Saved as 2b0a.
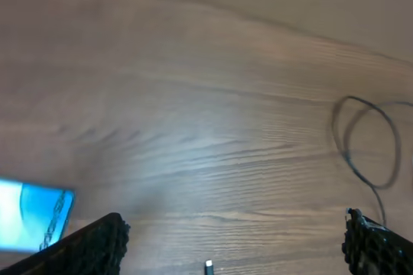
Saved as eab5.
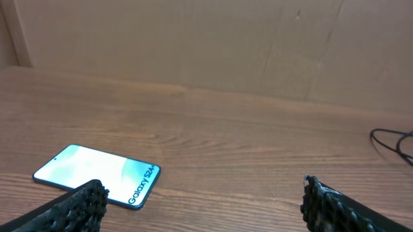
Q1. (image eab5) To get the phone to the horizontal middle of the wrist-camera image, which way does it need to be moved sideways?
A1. Right

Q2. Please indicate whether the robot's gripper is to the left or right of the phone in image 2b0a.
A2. Right

